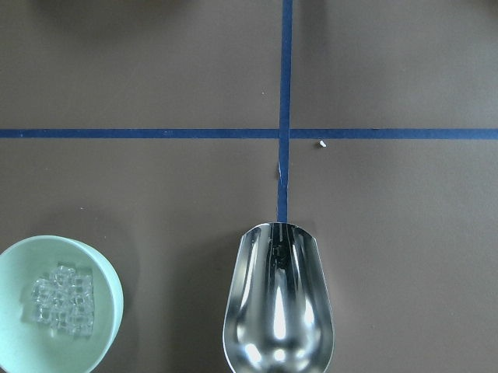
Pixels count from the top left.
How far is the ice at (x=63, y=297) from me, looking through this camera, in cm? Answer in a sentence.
The distance from the camera to the ice at (x=63, y=297) is 37.2 centimetres.

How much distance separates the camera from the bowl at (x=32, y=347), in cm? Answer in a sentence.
The bowl at (x=32, y=347) has a depth from the camera of 36.4 centimetres.

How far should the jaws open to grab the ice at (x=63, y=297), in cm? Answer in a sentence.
The ice at (x=63, y=297) is roughly 6.2 centimetres across.

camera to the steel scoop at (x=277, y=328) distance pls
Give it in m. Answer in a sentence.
The estimated depth of the steel scoop at (x=277, y=328) from the camera is 0.329 metres.

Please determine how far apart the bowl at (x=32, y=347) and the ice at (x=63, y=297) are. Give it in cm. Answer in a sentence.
The real-world distance between the bowl at (x=32, y=347) and the ice at (x=63, y=297) is approximately 5.7 centimetres.

